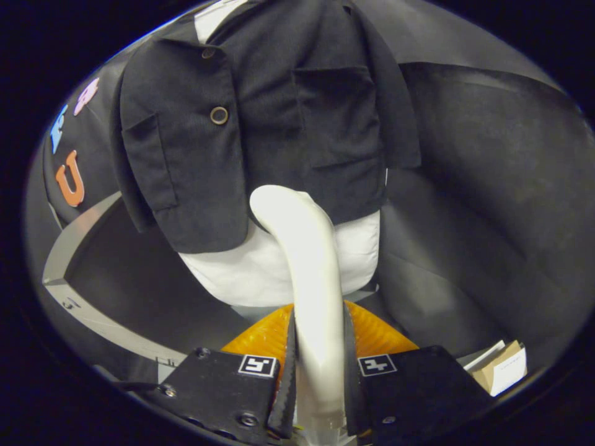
- What's the z-distance of the dark jacket seen at column 268, row 123 from the camera? Reply in plain English.
- Depth: 19.3 cm.
- Tell me the distance from the viewpoint to the spot at column 349, row 284. Reply in plain English.
- I'd say 32.0 cm.
- Distance between the white steamer handle seen at column 308, row 272 and the dark jacket seen at column 268, row 123 please
Reply in plain English.
- 18.1 cm
